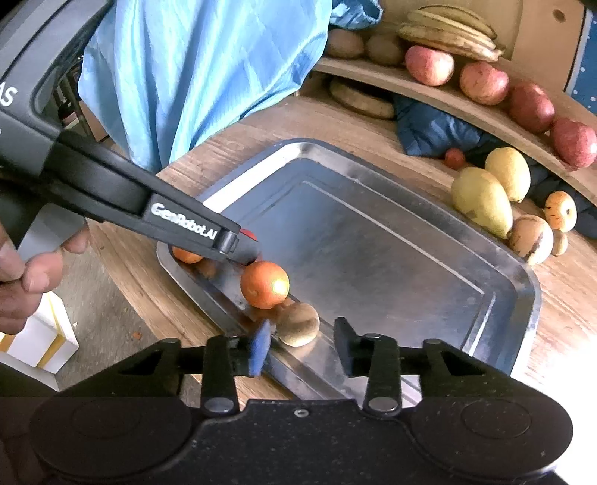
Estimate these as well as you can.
Q: Which is nearer to the camera, would you say: the spot at (335, 224) or the spot at (349, 67)?
A: The spot at (335, 224).
Q: So how much further back is the spot at (224, 126) than the spot at (470, 281), then, in centimeters? A rough figure will do. Don't use digits.
A: Twelve centimetres.
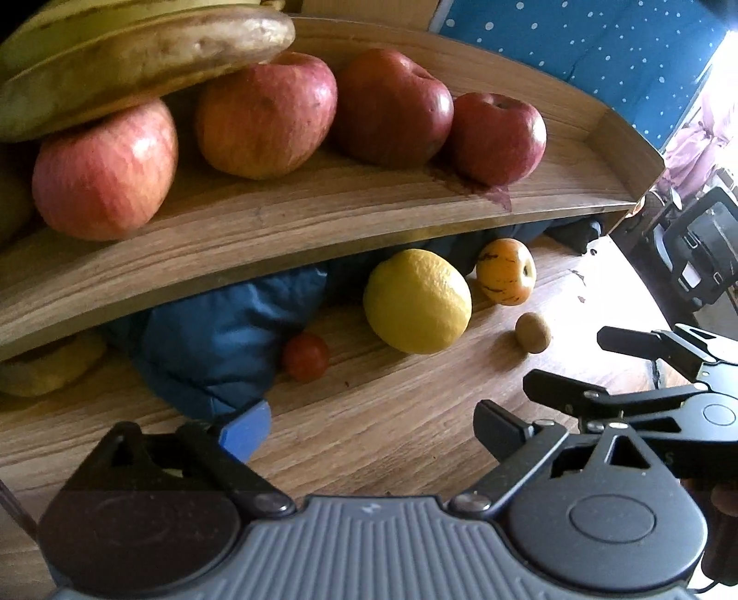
Q: Which is nearer to the camera, would you say: the spot at (106, 154) or the spot at (373, 35)?
A: The spot at (106, 154).
Q: So how much further back is the spot at (297, 410) than the spot at (196, 90), then, in centimeters? A rough figure will do. Don't use digits.
A: Six centimetres.
